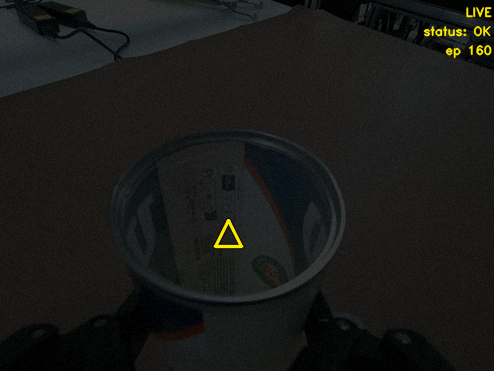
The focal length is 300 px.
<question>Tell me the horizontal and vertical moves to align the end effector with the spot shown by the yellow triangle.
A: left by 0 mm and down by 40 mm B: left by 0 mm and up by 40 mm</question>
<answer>B</answer>
